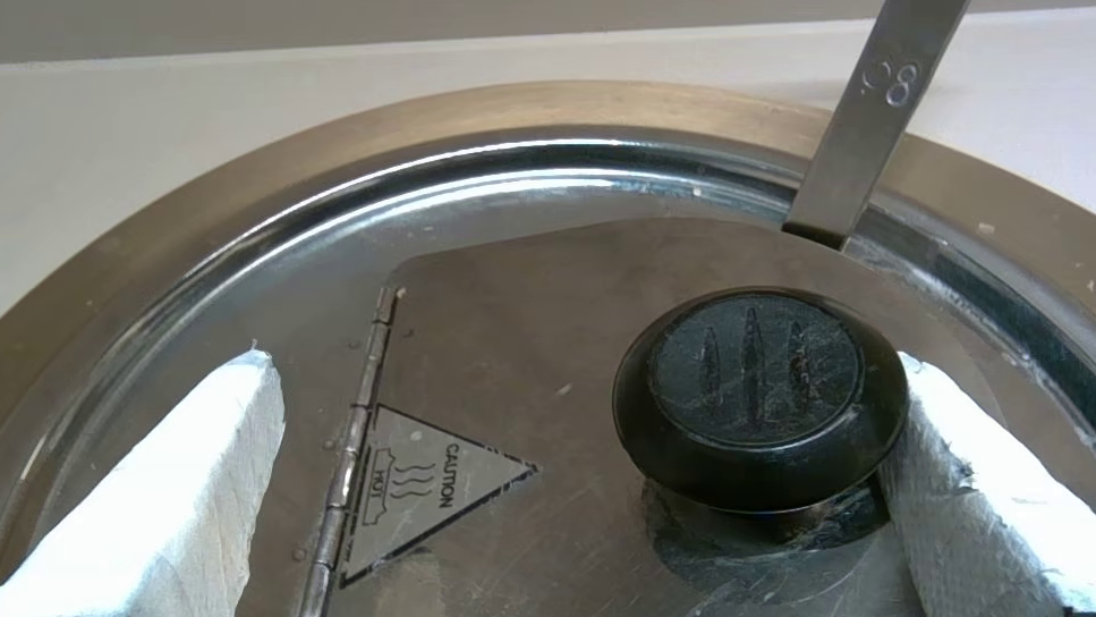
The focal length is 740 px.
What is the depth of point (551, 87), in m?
0.218
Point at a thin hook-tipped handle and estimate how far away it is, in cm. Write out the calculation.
Position in the image: (880, 123)
Edge pixels: (842, 97), (904, 128)
Apparent size = sqrt((904 - 842)**2 + (128 - 97)**2) = 69 px
True size ~ 1.5 cm
Depth = focal length * true size / apparent size = 740 * 1.5 / 69 = 16.1 cm
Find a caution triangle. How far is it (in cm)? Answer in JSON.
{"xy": [425, 486], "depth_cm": 13.4}
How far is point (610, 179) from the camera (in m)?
0.198
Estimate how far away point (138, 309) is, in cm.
17.7
